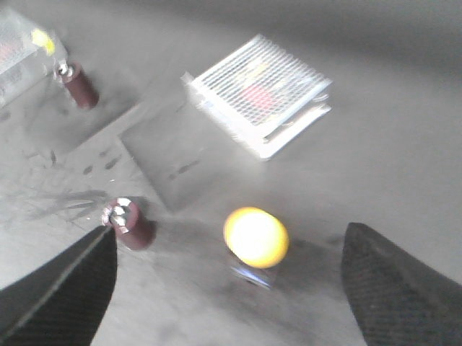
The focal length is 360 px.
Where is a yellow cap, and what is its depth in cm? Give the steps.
Pixel: (255, 236)
Edge pixels: (237, 256), (275, 218)
Apparent span = √((275 − 237)² + (256 − 218)²) = 54 px
Real span ≈ 3.9 cm
Depth = focal length × real span / apparent span = 360 × 3.9 / 54 = 26.0 cm
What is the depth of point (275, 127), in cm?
34.8
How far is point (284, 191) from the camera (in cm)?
35.4
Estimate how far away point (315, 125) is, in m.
0.39
